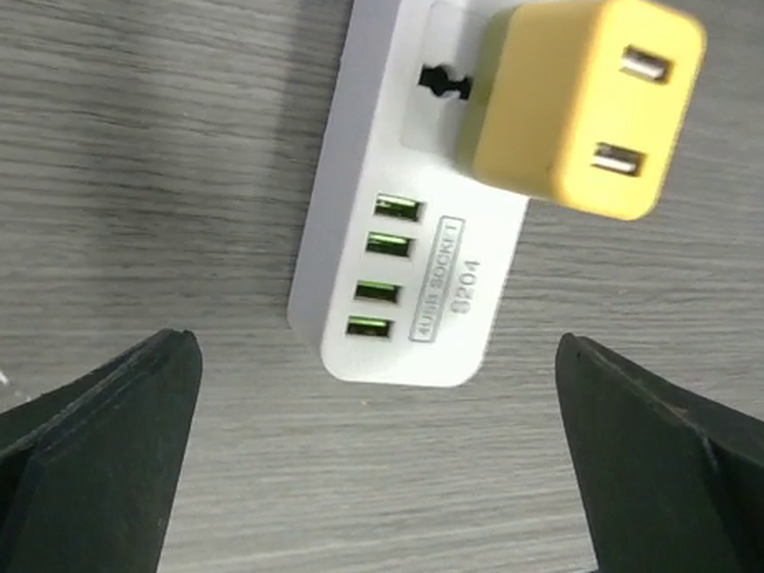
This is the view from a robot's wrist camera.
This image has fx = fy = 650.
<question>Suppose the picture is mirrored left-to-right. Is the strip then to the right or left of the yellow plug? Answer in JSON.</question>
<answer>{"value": "right"}</answer>
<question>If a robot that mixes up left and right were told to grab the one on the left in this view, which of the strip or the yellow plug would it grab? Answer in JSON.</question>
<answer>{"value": "the yellow plug"}</answer>
